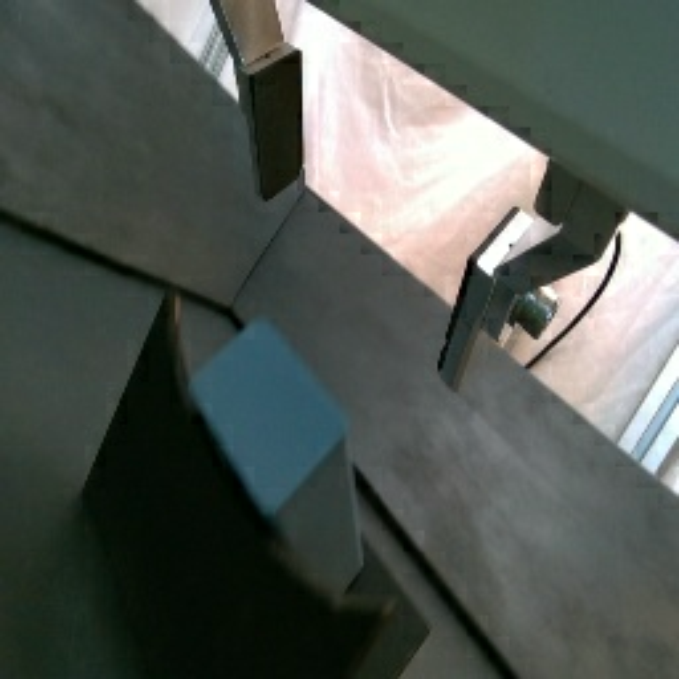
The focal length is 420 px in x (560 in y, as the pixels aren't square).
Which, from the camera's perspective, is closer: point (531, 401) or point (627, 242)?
point (531, 401)

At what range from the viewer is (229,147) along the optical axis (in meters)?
0.49

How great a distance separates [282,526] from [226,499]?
2.0cm

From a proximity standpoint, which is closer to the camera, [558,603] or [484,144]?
[558,603]

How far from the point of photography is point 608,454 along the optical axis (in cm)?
36.8

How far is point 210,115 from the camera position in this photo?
46.7cm

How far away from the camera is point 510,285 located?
0.341 feet

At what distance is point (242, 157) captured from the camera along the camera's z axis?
505 millimetres

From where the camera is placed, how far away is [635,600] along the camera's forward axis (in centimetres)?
30.1

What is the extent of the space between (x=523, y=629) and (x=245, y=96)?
1.016 feet

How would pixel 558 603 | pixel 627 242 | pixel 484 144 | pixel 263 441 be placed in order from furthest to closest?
pixel 484 144, pixel 627 242, pixel 558 603, pixel 263 441

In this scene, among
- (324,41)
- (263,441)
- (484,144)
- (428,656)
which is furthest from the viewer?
(324,41)

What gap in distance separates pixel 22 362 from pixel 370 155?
58.9cm

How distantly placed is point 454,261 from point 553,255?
505 mm

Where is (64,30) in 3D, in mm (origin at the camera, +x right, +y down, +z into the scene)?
(-219, -193, 339)

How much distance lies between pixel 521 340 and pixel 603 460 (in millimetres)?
184

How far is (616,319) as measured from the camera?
1.573 feet

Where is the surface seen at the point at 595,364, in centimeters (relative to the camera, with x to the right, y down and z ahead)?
(30.9, 1.9, 48.2)

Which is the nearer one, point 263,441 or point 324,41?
point 263,441

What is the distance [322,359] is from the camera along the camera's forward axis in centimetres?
42.6

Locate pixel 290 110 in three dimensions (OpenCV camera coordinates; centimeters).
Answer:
(-1.4, -6.1, 14.4)

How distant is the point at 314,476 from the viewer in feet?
0.41

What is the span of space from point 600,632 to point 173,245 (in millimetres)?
429
